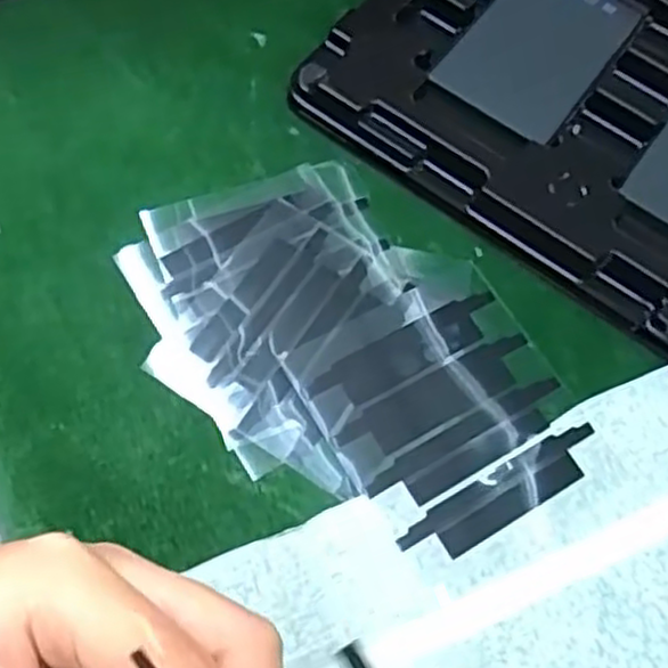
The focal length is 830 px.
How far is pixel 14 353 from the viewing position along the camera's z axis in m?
0.269

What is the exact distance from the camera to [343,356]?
11.14 inches

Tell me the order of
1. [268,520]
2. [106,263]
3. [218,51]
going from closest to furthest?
[268,520]
[106,263]
[218,51]

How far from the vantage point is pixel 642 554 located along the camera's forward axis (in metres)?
0.268

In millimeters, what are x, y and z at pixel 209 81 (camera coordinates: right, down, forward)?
(-49, -99, 325)

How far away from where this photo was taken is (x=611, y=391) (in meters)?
0.290

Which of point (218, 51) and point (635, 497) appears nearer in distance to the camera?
point (635, 497)

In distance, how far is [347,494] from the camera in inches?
10.41

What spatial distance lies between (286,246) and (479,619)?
140 millimetres

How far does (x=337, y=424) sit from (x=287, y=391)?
0.066 ft

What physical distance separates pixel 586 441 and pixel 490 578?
0.058 meters

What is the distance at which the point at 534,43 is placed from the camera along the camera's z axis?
13.30 inches

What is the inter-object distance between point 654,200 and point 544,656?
0.543 feet

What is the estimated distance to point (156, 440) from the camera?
0.864ft

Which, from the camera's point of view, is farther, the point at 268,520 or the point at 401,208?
the point at 401,208

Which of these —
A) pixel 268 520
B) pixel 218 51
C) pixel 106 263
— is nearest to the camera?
pixel 268 520

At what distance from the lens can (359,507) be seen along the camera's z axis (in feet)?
0.863

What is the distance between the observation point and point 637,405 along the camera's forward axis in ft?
0.950

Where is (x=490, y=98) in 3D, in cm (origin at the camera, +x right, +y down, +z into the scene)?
(6.1, -9.1, 32.3)

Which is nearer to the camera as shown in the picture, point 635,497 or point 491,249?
point 635,497

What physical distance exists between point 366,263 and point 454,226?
3.7cm

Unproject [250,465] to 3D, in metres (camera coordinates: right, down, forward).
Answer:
(-0.027, 0.042, 0.265)

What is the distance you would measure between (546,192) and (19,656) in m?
0.225
